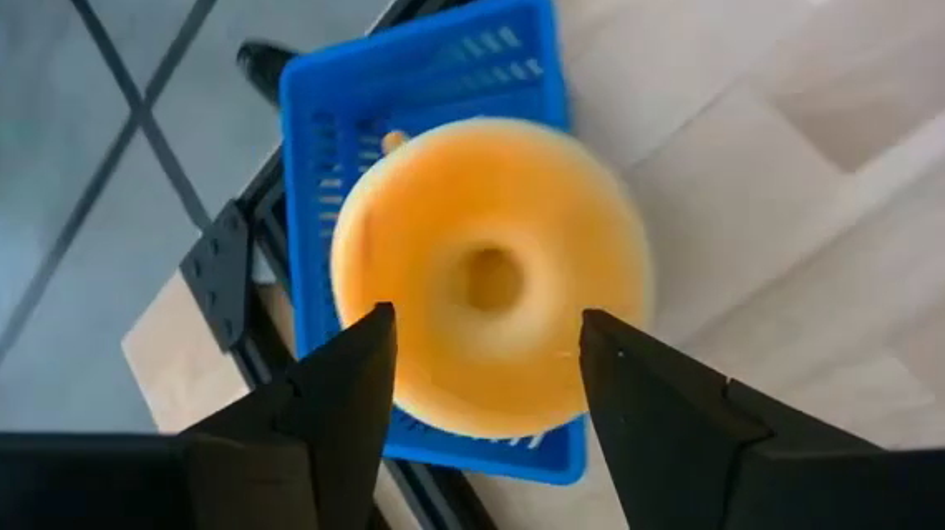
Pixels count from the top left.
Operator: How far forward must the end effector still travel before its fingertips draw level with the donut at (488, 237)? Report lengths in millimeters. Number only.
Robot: 30
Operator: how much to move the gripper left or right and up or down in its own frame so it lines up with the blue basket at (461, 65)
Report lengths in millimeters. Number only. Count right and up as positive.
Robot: (-1, 47)
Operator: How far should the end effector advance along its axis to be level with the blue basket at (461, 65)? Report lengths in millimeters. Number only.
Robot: 115
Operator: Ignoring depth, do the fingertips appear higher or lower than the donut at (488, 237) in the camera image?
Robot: Lower.
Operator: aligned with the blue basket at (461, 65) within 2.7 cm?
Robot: No.
